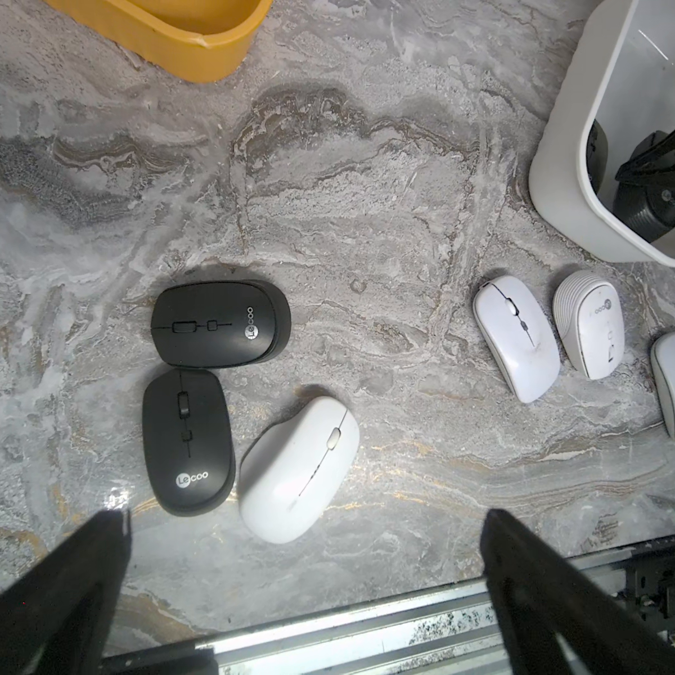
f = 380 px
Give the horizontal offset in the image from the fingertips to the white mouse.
0.2 in left
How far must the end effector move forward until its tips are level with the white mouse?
5.3 in
